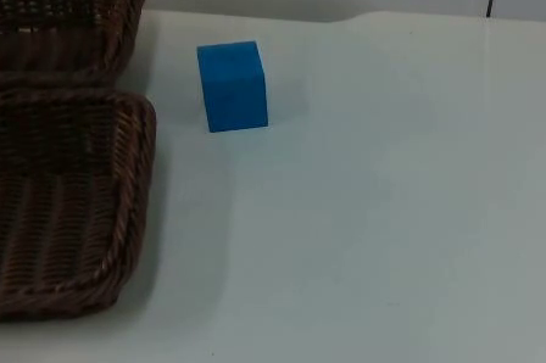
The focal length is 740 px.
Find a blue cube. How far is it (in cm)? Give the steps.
Pixel: (232, 88)
Edge pixels: (228, 43), (238, 129)
Size in pixels = sqrt((238 - 228)**2 + (129 - 43)**2) = 87 px
Actual size ~ 6.8 cm
Depth = focal length * actual size / size in pixels = 740 * 6.8 / 87 = 57.8 cm
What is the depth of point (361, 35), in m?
0.71
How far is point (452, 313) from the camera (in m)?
0.49
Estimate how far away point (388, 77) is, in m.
0.67
